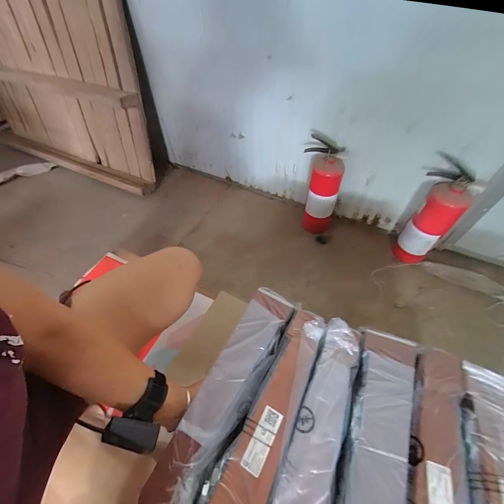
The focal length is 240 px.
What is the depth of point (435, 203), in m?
0.743
